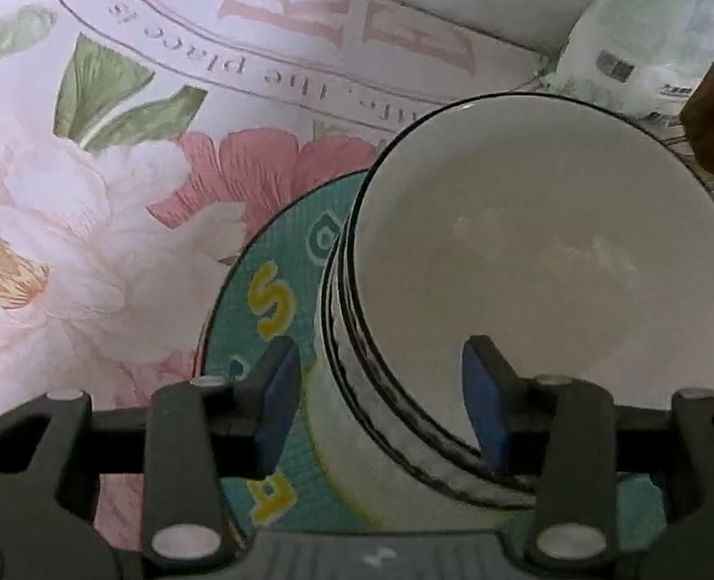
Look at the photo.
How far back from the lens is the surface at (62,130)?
0.289 m
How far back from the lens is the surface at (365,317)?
0.163 m
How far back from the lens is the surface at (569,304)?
0.185 m
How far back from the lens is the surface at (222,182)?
0.303 m
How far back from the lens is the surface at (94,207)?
0.278 m
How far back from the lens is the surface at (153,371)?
0.256 m
